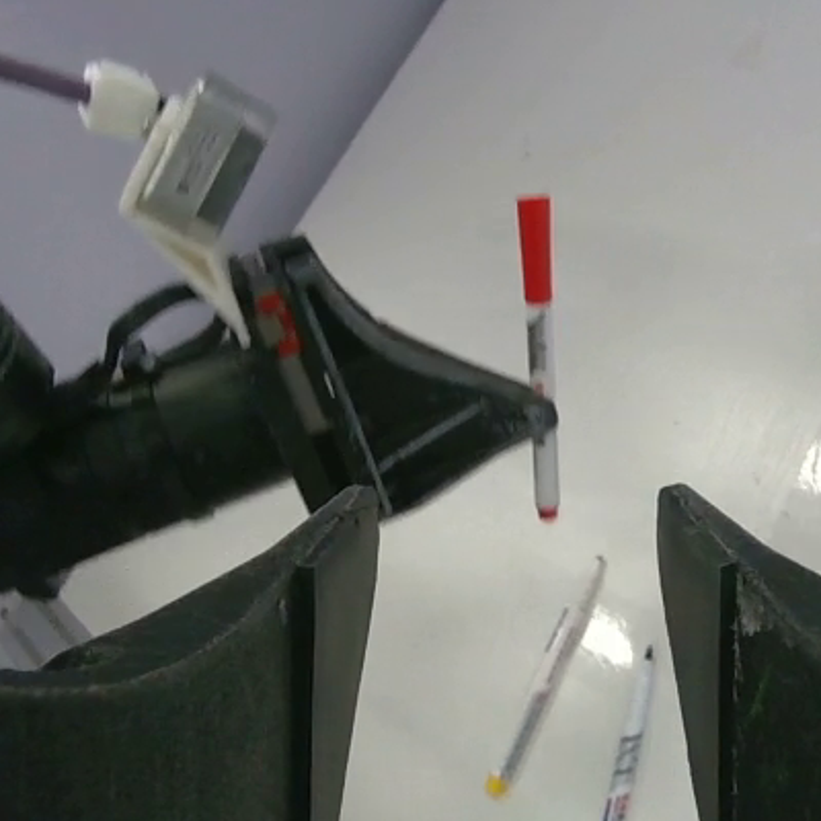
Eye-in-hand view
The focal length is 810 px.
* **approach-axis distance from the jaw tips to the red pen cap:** 15.8 centimeters
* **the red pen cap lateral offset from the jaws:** right by 0.6 centimeters
